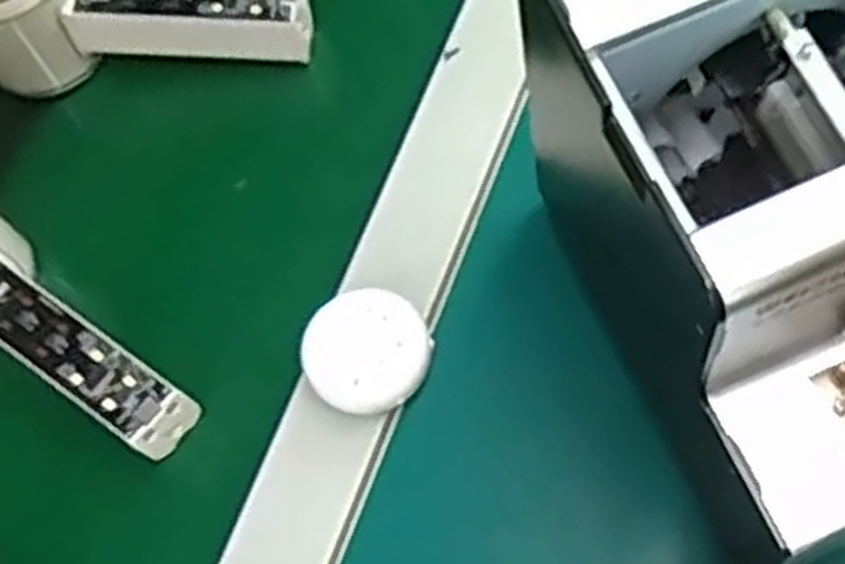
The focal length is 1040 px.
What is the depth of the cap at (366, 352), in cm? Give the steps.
Endpoints: (298, 352), (433, 352)
Actual size: about 5.2 cm
Size in pixels = 433 - 298 = 135 px
Depth = focal length * actual size / size in pixels = 1040 * 5.2 / 135 = 40.1 cm
